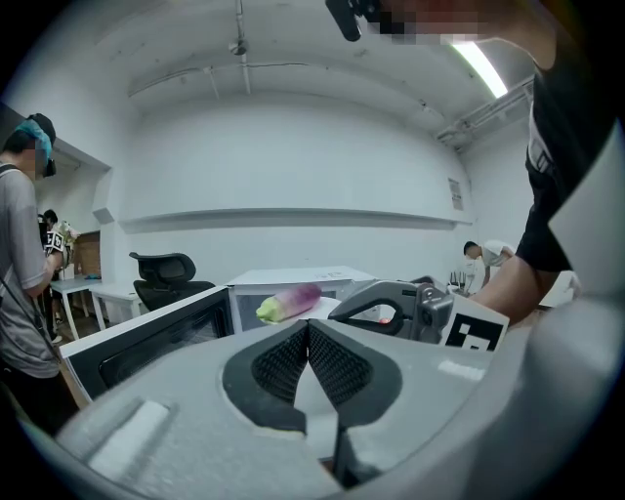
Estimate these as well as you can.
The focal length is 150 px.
Prompt: What depth would a depth sensor at the camera report for the surface at x=281, y=165?
Response: 4.4 feet.

Prompt: What depth would a depth sensor at the camera report for the surface at x=310, y=358?
Response: 0.3 feet.

Prompt: What depth would a depth sensor at the camera report for the surface at x=348, y=259?
Response: 5.2 feet.

Prompt: What depth would a depth sensor at the camera report for the surface at x=294, y=352?
Response: 0.3 feet.

Prompt: What depth would a depth sensor at the camera report for the surface at x=202, y=252?
Response: 4.3 feet.

